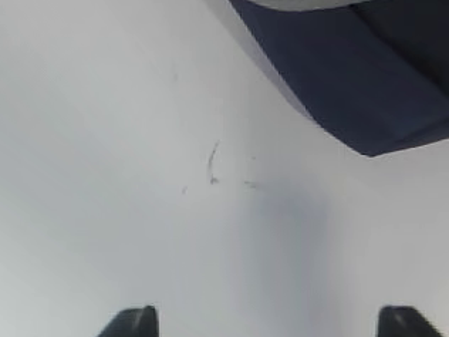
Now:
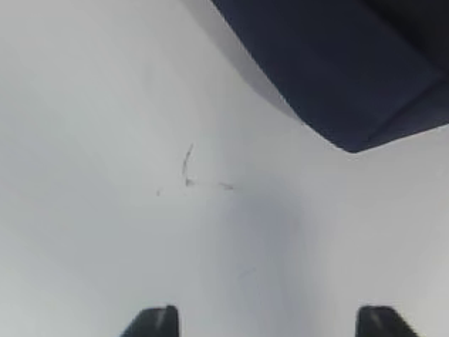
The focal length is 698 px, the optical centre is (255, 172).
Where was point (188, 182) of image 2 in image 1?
[213, 180]
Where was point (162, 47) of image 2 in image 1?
[187, 46]
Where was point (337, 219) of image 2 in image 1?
[361, 219]
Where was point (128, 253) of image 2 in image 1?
[152, 252]
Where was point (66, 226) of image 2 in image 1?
[90, 225]
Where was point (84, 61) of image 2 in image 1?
[109, 61]
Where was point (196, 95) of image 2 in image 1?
[220, 94]
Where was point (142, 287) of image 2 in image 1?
[166, 286]
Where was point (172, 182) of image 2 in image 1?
[196, 181]
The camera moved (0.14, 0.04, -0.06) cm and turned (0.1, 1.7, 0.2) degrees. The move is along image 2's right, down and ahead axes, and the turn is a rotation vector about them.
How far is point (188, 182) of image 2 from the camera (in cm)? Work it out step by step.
In image 1: (213, 180)
Lens distortion: small
Corrected for the turn = (213, 180) rotated by (-0.1, -1.7, -0.2) degrees = (192, 181)
Disparity in x = 192 - 188 = 4 px, too small to triangulate
Depth by eye: about 29.5 cm
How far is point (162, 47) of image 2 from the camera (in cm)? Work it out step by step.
In image 1: (187, 46)
Lens distortion: small
Corrected for the turn = (187, 46) rotated by (-0.1, -1.7, -0.2) degrees = (166, 47)
Disparity in x = 166 - 162 = 4 px, too small to triangulate
Depth by eye: about 27.3 cm
